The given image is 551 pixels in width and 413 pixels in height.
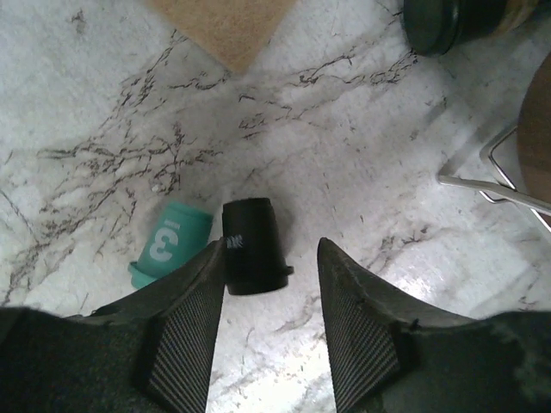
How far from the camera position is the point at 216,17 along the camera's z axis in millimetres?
166

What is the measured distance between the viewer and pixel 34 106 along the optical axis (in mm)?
178

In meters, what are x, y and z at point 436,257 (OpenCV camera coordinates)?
(0.087, 0.027, 0.184)

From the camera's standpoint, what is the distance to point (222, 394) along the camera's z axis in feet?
0.632

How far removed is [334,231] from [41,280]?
165mm

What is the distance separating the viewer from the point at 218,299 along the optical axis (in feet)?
0.433

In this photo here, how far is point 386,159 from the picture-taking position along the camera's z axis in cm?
18.0

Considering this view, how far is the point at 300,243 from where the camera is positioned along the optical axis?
0.184m

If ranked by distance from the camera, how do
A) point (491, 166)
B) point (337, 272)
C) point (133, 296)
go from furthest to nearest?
1. point (491, 166)
2. point (337, 272)
3. point (133, 296)

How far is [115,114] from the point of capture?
0.178 m

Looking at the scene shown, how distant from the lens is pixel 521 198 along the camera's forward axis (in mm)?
138

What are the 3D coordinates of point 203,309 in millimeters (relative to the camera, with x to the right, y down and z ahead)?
(-23, 32, 106)

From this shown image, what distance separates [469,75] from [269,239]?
0.135m

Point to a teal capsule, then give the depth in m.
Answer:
[170,243], 0.155 m

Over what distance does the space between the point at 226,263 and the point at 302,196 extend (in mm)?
55

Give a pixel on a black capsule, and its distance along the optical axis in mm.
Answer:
(253, 245), 157 mm

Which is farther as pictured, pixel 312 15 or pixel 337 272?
pixel 312 15

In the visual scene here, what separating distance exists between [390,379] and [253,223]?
104 mm
